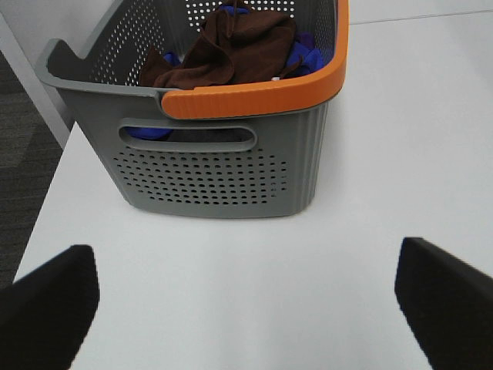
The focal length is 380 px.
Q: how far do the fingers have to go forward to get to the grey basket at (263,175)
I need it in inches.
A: about 9.3 inches
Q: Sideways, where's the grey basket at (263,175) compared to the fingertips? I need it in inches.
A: right 0.8 inches
